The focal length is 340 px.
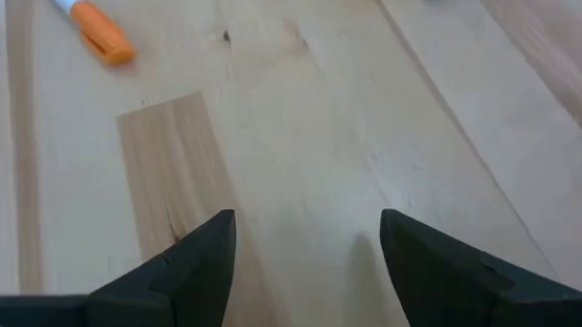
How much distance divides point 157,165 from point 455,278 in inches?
4.33

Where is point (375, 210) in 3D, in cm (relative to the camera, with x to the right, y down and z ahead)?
(3.1, 1.8, 12.8)

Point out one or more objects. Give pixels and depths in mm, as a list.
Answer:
- orange-capped marker (85, 19): 149 mm

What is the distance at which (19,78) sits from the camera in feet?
0.49

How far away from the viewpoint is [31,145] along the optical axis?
5.39 inches

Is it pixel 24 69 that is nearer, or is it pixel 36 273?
pixel 36 273

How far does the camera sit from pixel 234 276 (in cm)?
11.9

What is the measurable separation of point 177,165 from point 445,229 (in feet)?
0.34

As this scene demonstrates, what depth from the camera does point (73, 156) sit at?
0.14 meters

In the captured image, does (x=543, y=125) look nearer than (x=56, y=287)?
No

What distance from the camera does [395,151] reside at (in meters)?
0.14

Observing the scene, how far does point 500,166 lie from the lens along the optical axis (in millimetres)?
135

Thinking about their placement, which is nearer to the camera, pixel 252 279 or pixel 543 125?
pixel 252 279

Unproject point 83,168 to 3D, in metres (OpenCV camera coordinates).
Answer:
(-0.083, 0.002, 0.133)

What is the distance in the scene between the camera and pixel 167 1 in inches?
6.59

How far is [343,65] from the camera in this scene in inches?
6.02

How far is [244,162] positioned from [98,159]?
60 millimetres

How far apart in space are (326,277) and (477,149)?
0.08 meters
